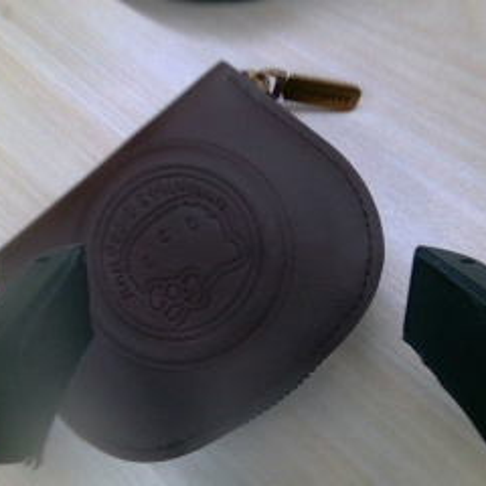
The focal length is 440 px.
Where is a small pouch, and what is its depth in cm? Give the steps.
Pixel: (221, 217)
Edge pixels: (100, 167), (291, 390)
Apparent size = sqrt((291 - 100)^2 + (390 - 167)^2) = 294 px
Actual size: about 8.4 cm
Distance = focal length * actual size / apparent size = 440 * 8.4 / 294 = 12.6 cm
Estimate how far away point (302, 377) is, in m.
0.12
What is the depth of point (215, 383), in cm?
11.9
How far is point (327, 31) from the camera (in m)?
0.15
